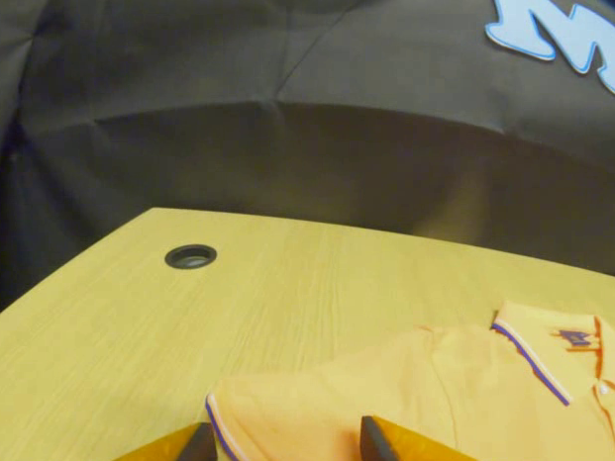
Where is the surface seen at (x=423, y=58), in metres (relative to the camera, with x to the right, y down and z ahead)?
(0.159, -0.277, 0.357)

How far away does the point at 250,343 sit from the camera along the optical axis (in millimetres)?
213

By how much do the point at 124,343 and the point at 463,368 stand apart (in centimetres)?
25.9

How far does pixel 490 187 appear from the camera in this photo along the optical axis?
40.0 cm

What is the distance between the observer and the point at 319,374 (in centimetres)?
18.7

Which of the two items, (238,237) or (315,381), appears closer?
(315,381)

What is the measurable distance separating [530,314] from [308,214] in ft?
1.073

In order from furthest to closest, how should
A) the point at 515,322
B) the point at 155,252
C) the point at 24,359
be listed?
the point at 155,252, the point at 515,322, the point at 24,359

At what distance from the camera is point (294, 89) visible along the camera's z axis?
0.401 m

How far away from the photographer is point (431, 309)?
27.5cm

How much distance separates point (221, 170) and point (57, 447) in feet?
1.428

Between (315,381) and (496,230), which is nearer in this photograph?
(315,381)

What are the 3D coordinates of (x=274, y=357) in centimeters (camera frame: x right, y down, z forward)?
(-2.2, 9.9, 20.1)

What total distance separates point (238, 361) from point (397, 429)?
0.120 m

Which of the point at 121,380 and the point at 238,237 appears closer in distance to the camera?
the point at 121,380

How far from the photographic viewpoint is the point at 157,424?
0.422ft

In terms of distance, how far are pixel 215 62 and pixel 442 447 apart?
52.6 centimetres

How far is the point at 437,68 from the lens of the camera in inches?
14.12

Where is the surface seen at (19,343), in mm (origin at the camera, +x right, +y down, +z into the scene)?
(-236, 91, 162)

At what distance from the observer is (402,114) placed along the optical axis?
0.390m

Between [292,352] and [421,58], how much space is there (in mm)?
436

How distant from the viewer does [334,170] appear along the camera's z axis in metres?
0.433

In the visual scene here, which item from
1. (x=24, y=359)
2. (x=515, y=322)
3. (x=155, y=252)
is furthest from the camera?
(x=155, y=252)
